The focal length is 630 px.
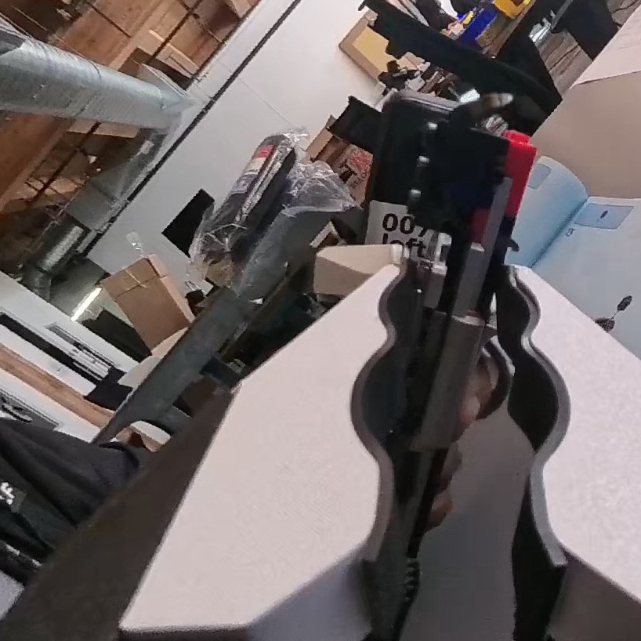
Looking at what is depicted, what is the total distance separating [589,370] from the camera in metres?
0.09

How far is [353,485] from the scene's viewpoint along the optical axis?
80 millimetres

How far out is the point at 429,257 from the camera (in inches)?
5.82

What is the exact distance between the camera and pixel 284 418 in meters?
0.09

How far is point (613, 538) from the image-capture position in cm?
6.7

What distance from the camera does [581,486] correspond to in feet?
0.24

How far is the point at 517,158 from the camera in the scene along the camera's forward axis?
5.20 inches

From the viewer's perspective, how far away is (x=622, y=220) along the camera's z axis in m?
0.34
